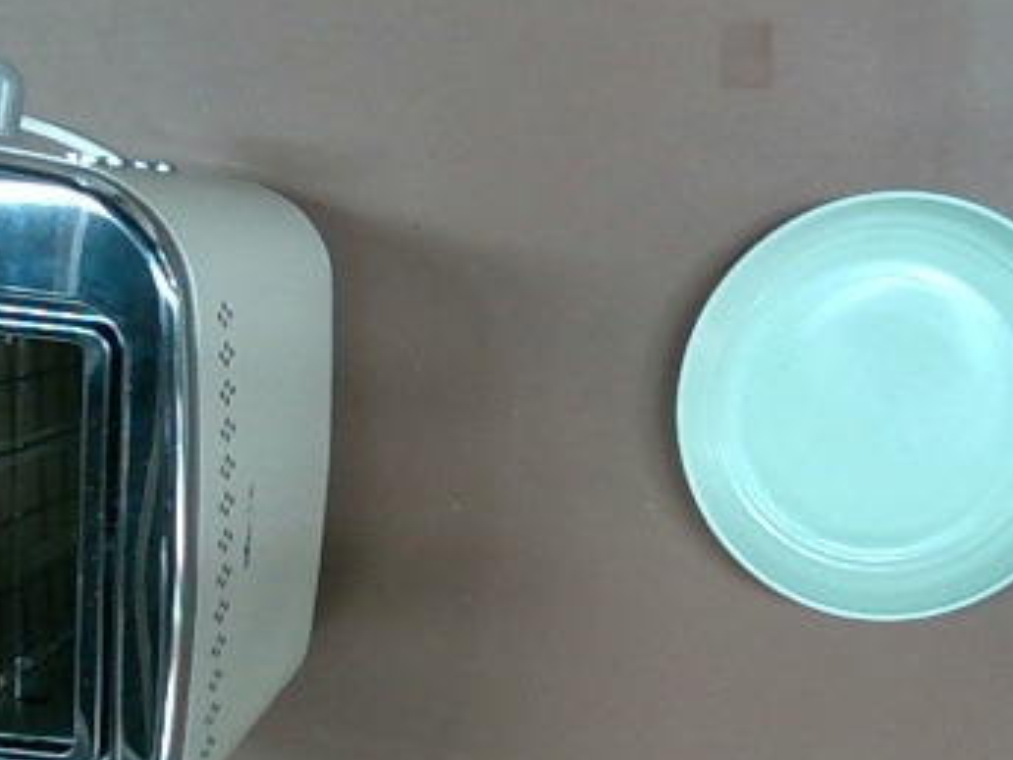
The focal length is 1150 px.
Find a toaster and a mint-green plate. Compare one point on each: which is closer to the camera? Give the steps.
Toaster: at (113, 322), depth ≈ 34.9 cm
Mint-green plate: at (890, 375), depth ≈ 53.3 cm
Depths: 34.9 < 53.3
Closer: toaster
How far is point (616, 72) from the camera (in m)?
0.51
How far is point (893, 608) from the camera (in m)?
0.54
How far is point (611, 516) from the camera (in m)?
0.55
